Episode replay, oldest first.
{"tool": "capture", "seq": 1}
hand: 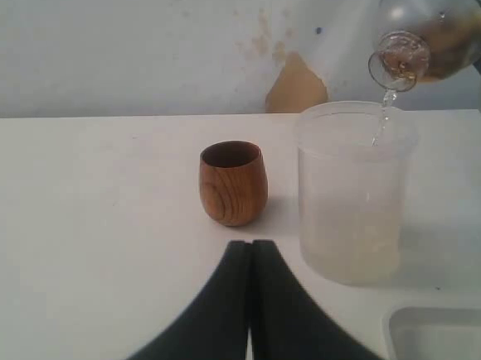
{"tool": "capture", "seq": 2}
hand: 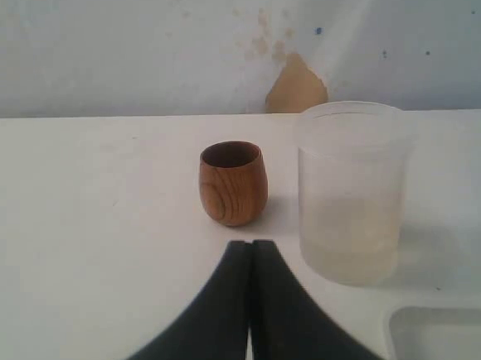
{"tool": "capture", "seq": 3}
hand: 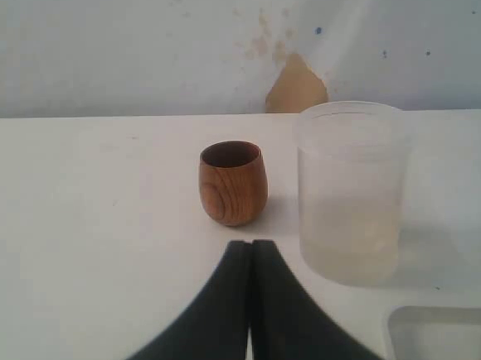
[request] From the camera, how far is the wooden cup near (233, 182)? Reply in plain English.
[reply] The photo places the wooden cup near (233, 182) at a depth of 41cm.
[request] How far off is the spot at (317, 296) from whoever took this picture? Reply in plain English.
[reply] In camera coordinates, the spot at (317, 296) has a depth of 34cm.
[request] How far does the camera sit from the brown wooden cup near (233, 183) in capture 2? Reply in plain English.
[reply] The estimated depth of the brown wooden cup near (233, 183) in capture 2 from the camera is 40cm.
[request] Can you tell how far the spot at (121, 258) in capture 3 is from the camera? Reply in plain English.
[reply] The spot at (121, 258) in capture 3 lies at roughly 42cm from the camera.
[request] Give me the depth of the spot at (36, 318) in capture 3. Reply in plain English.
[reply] The spot at (36, 318) in capture 3 sits 37cm from the camera.
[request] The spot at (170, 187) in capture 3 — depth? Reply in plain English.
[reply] Measured from the camera, the spot at (170, 187) in capture 3 is 52cm away.
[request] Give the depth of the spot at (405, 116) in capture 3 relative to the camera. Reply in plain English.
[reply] The estimated depth of the spot at (405, 116) in capture 3 from the camera is 67cm.
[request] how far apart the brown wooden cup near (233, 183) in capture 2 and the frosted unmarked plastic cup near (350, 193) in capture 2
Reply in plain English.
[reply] The distance of the brown wooden cup near (233, 183) in capture 2 from the frosted unmarked plastic cup near (350, 193) in capture 2 is about 13cm.
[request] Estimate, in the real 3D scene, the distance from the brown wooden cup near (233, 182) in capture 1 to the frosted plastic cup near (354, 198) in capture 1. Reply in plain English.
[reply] The distance separating the brown wooden cup near (233, 182) in capture 1 and the frosted plastic cup near (354, 198) in capture 1 is roughly 13cm.
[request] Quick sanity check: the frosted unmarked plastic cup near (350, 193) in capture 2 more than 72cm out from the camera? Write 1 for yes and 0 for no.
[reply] 0
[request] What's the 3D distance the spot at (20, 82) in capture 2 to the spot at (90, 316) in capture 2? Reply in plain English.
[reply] The direct distance between the spot at (20, 82) in capture 2 and the spot at (90, 316) in capture 2 works out to 54cm.
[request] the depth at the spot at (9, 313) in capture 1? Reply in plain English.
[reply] The spot at (9, 313) in capture 1 appears at a camera distance of 38cm.
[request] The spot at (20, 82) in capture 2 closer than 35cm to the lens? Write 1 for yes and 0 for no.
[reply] 0
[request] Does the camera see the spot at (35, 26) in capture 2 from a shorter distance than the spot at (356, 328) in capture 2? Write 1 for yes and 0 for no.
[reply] 0
